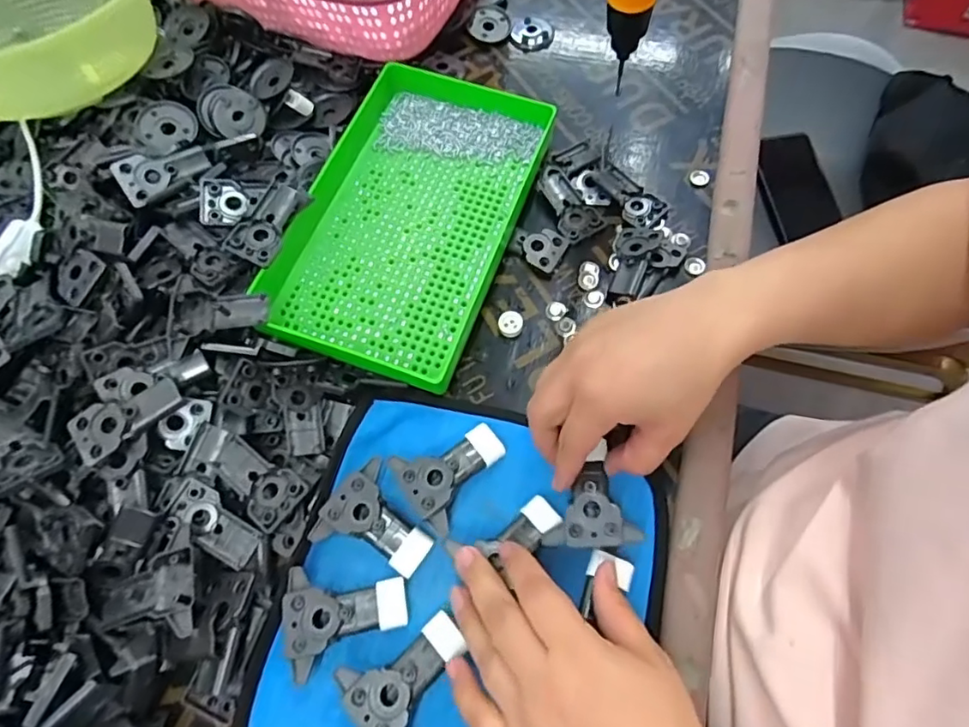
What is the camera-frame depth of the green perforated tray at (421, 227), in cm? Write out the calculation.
Opposite edges: (457, 79), (340, 361)
True span across the line of sight ≈ 23.1 cm
Span in the image = √((457 - 340)² + (361 - 79)²) = 305 px
Focal length ≈ 580 px
Depth = focal length · true span / span in the image = 580 · 23.1 / 305 = 43.9 cm
